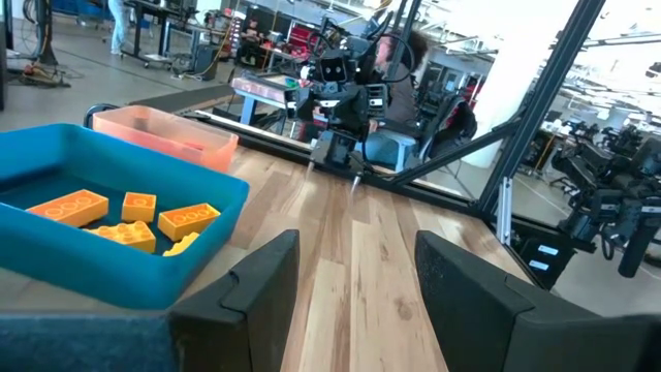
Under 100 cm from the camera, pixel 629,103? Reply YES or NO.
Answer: NO.
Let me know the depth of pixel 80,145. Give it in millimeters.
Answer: 421 mm.
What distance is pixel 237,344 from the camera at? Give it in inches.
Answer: 2.1 in.
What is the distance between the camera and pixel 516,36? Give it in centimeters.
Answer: 337.8 cm.
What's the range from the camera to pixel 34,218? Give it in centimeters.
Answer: 24.5 cm.
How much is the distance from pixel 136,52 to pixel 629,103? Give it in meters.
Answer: 5.289 m.
